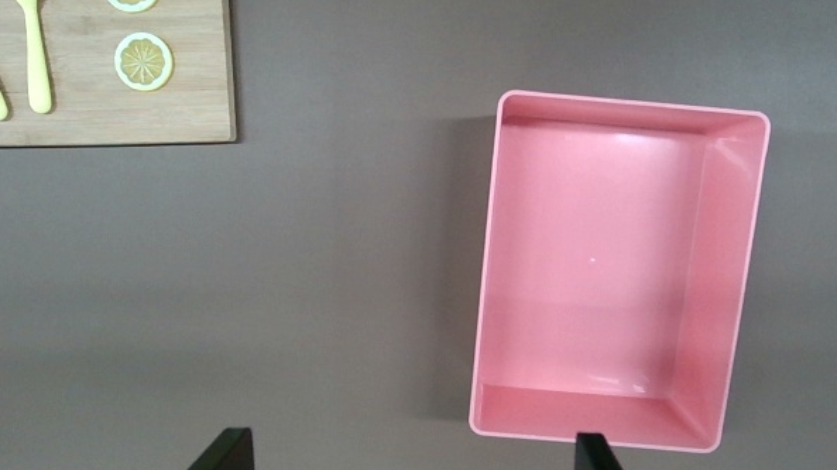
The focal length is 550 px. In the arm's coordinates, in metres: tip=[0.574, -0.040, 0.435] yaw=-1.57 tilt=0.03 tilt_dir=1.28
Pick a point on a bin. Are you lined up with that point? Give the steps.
Bin: at (736, 282)
Spot straight below the gripper: (453, 255)
Offset right in the image ≈ 0.267 m
Offset up in the image ≈ -0.018 m
Image right, in the arm's axes = (cos(yaw), sin(yaw)) = (cos(-1.57), sin(-1.57)) = (0.001, -1.000)
Image up, in the arm's axes = (-sin(yaw), cos(yaw)) = (1.000, 0.001)
Move = offset right × image right + offset up × image up = 0.267 × (0.001, -1.000) + (-0.018) × (1.000, 0.001) = (-0.018, -0.267) m
Goal = tip + move = (0.574, -0.040) + (-0.018, -0.267) = (0.556, -0.307) m
Length of the move = √((-0.018)² + (-0.267)²) = 0.268 m
Lined up (within 0.02 m)? 0.268 ≥ 0.02, so no
